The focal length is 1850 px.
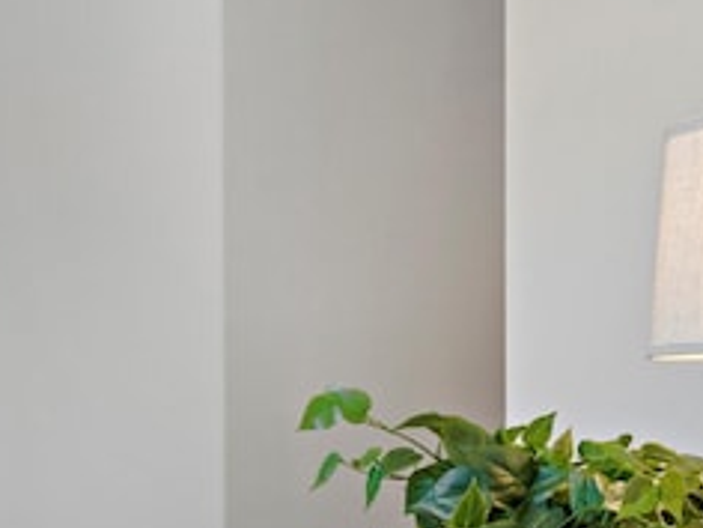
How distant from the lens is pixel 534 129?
2975 millimetres

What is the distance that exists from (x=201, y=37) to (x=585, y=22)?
1.07m

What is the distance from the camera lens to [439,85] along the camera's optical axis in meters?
3.94

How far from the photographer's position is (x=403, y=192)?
387 cm

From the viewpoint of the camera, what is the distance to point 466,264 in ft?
13.0

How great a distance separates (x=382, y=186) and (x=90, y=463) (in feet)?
2.71

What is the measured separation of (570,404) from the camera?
2871mm

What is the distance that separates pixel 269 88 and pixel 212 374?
1.91 feet

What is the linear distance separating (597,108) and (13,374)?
1.35 meters

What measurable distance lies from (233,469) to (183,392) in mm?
183

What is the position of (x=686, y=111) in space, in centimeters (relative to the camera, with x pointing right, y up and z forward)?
(48, 22, 266)

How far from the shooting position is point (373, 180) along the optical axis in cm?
383

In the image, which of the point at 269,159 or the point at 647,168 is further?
the point at 269,159

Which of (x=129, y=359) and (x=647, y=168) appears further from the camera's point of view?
(x=129, y=359)

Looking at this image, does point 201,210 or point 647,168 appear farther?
point 201,210

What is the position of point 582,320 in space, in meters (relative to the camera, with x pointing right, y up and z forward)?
(0.35, -0.09, 2.84)

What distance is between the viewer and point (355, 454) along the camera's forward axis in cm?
374

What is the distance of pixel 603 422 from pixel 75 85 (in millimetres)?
1418

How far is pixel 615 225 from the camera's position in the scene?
110 inches

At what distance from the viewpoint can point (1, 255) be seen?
3604 millimetres

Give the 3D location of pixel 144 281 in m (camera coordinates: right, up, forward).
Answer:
(-0.41, -0.04, 3.68)
